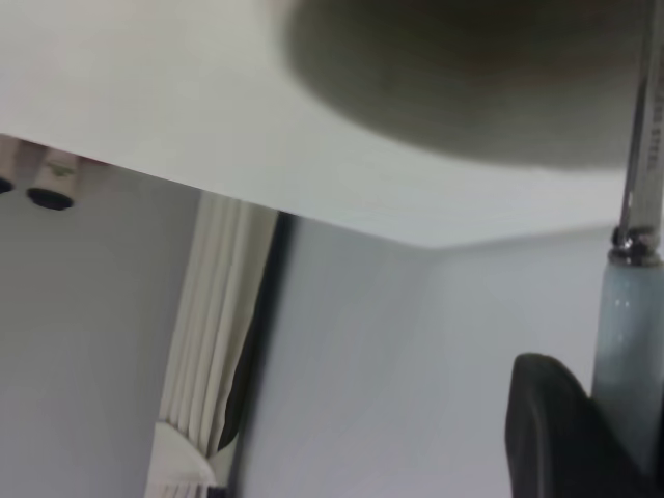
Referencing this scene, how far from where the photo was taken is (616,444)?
3.62 inches

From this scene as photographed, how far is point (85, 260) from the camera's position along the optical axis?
1315 mm

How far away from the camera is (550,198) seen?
45.5 centimetres

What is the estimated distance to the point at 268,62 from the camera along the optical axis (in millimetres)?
325

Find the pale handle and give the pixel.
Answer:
(628, 342)

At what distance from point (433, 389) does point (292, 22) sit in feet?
1.461

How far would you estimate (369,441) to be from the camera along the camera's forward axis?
733mm

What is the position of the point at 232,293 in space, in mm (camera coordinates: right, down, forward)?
(-195, 67, 1167)

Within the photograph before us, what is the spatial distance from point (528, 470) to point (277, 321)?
1.040 m

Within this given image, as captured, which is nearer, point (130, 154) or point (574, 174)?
point (574, 174)

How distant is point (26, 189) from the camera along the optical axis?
1.289 m

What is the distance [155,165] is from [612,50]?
405 millimetres

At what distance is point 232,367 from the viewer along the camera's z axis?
1.156 meters

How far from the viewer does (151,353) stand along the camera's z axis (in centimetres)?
133.1

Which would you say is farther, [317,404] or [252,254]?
[252,254]

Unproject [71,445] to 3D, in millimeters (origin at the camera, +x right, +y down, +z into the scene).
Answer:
(-522, 369, 1251)

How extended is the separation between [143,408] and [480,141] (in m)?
1.116

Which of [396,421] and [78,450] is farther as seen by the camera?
[78,450]
